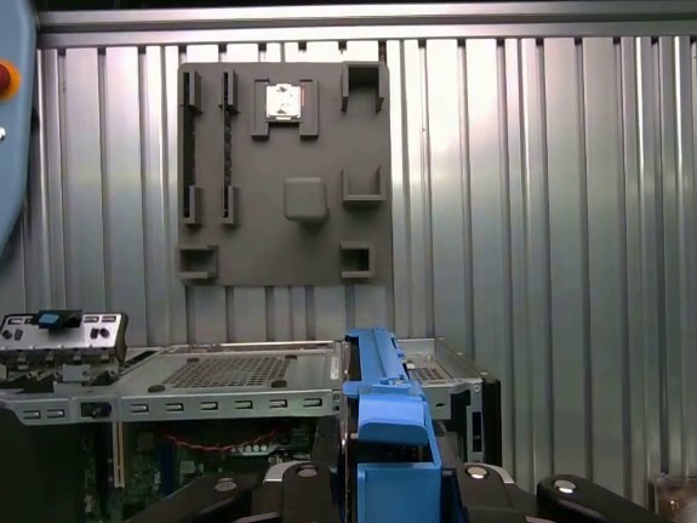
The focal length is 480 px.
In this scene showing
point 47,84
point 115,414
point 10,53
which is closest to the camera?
point 115,414

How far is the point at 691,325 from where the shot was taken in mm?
484

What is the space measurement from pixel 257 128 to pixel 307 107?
2.01 inches

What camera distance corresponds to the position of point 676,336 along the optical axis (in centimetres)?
48.3

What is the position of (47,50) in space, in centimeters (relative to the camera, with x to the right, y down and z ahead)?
(-29.6, -20.8, 46.6)

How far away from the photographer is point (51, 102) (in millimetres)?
467

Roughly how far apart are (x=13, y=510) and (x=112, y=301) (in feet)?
0.625

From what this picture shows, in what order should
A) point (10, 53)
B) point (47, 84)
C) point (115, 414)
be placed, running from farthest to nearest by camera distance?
1. point (47, 84)
2. point (10, 53)
3. point (115, 414)

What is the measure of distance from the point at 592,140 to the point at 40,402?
0.521 metres

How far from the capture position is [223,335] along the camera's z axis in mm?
473

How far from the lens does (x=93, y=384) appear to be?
343mm

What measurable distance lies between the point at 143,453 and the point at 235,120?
331 mm

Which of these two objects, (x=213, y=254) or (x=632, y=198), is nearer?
(x=213, y=254)

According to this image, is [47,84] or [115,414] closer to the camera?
[115,414]

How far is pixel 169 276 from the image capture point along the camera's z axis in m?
0.472

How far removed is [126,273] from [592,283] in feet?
1.526

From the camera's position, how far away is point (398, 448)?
0.125 m

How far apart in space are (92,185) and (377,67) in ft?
0.980

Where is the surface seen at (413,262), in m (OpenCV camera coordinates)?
(0.065, 0.001, 0.477)

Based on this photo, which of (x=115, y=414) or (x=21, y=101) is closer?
(x=115, y=414)

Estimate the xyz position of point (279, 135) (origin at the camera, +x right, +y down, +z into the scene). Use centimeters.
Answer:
(-6.7, -12.2, 46.3)

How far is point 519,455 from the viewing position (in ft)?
1.581

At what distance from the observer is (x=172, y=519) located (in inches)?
3.59
